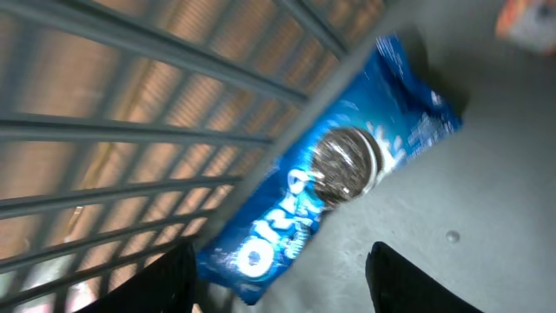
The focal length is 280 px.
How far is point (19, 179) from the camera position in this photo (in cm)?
8.8

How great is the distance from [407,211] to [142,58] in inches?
6.19

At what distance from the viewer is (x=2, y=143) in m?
0.077

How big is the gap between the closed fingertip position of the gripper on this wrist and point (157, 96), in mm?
70

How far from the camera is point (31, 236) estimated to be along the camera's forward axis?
109 mm

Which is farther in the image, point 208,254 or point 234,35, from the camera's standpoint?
point 208,254

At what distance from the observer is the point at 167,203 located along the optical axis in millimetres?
157

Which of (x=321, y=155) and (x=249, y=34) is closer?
(x=249, y=34)

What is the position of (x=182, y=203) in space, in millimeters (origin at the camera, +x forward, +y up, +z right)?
(170, -28, -59)

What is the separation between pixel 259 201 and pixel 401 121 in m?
0.098

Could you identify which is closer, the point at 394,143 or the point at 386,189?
the point at 394,143

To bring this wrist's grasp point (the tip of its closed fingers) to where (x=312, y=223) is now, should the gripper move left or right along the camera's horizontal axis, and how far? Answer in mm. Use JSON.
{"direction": "right", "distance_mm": 20}

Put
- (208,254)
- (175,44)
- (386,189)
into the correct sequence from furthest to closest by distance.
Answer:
(208,254) → (386,189) → (175,44)

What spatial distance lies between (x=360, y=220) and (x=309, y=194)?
4.4 cm

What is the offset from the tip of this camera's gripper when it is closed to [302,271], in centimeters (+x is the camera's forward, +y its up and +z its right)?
(10.9, -4.9, 1.7)

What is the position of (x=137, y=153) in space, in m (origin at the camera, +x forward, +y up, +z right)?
(0.114, 0.002, -0.058)

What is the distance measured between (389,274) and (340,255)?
121mm

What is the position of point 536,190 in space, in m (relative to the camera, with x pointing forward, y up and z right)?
(0.139, -0.017, 0.128)

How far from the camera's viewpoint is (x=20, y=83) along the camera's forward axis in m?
0.070

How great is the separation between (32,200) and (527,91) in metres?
0.219

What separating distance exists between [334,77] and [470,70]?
7.2cm

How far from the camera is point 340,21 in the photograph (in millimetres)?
139

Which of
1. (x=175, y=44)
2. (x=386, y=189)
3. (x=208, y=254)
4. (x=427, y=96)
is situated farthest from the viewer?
(x=208, y=254)

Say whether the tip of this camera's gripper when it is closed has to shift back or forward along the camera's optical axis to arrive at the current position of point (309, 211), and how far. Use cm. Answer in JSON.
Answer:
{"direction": "forward", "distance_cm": 6.9}

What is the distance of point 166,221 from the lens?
0.565 feet

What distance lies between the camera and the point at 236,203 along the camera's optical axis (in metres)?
0.203

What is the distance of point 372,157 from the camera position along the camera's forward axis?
0.153 metres
